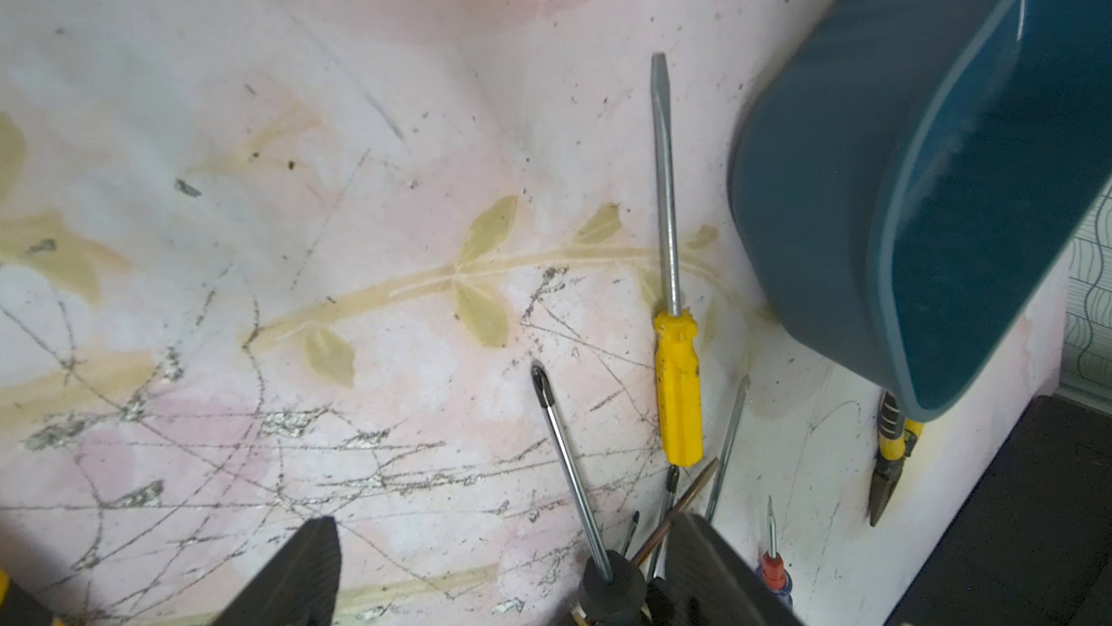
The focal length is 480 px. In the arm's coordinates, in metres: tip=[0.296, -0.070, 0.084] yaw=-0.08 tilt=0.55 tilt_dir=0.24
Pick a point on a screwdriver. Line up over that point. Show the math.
Screwdriver: pixel (675, 360)
Going straight down, the gripper lands at: (396, 385)
Gap right in the picture ≈ 0.111 m
Gap up in the picture ≈ -0.013 m, after correcting for the viewing angle (in raw pixels, the point is above the landing spot)
Picture right, in the arm's axes = (cos(yaw), sin(yaw)) = (cos(-0.08), sin(-0.08)) = (0.997, -0.080)
Picture up, in the arm's axes = (-sin(yaw), cos(yaw)) = (0.080, 0.997)
Move = gap right * picture right + gap up * picture up = 0.111 * (0.997, -0.080) + (-0.013) * (0.080, 0.997) = (0.110, -0.022) m
New position = tip + move = (0.296, -0.070) + (0.110, -0.022) = (0.406, -0.092) m
Distance to move = sqrt(0.110^2 + (-0.022)^2) = 0.112 m
Lined up already (within 0.02 m)? 0.112 >= 0.02, so no
